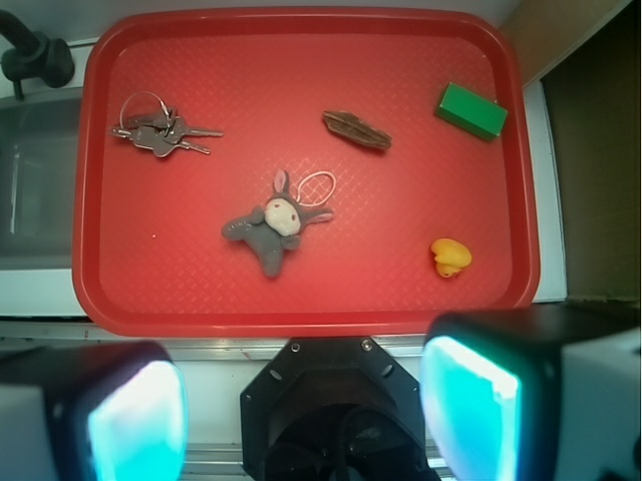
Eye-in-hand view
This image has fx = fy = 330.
> Work out how far the spot at pixel (25,191) is from the camera's viewpoint. I need it in centimeters.
23.4 centimetres
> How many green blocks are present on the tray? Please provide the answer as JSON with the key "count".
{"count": 1}
> If you measured straight from the red tray at pixel (302,291) to the yellow duck at pixel (450,257) with a ruler, what would you get in centimeters?
10.3 centimetres
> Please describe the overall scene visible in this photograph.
A red tray rests on a pale surface and holds a bunch of keys, a grey plush toy with a cord loop, a brown piece resembling wood or bark, a green block and a small yellow duck. Parts of the gripper, with two brightly glowing cyan surfaces, are visible along the lower edge. A grey basin with a dark fixture above it can be seen at the left.
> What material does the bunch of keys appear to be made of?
Silver-coloured metal
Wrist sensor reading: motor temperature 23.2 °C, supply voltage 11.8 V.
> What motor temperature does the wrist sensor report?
The wrist sensor reports a motor temperature of 23.2 °C.
> Checking: how far is the black octagonal housing at pixel (336,411) from my camera right now in centimeters?
16.3 centimetres
